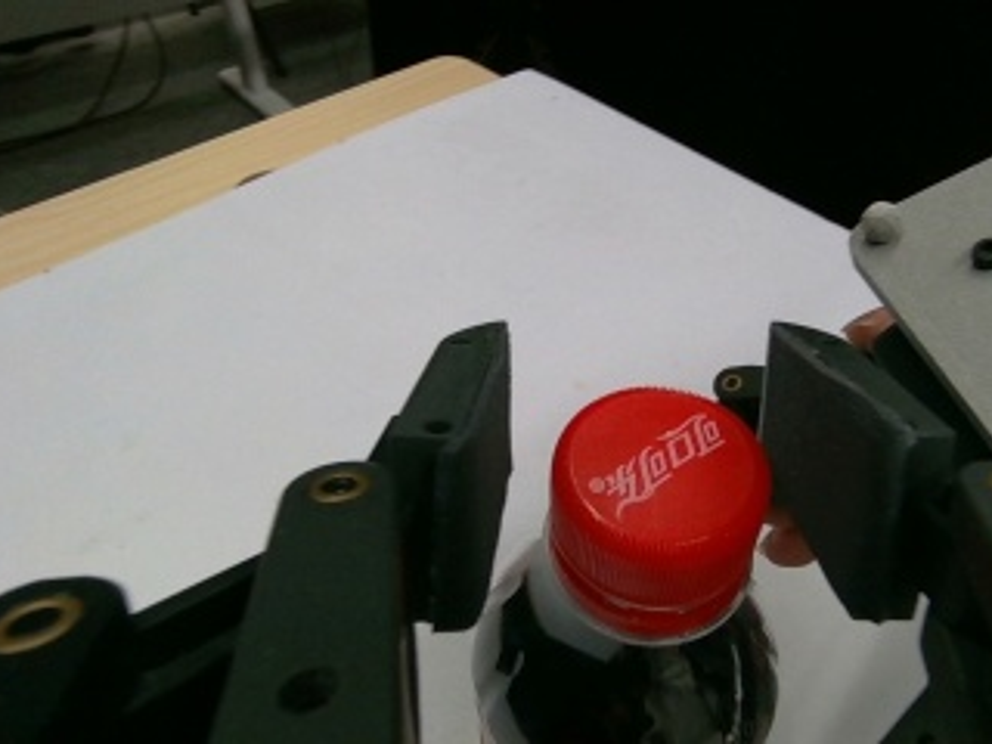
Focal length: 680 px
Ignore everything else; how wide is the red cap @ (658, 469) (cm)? ~3.0 centimetres
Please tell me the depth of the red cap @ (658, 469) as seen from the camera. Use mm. ~102 millimetres
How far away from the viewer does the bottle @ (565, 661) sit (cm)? ~11.7 centimetres
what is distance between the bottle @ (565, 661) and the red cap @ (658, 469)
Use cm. ~4.1 centimetres
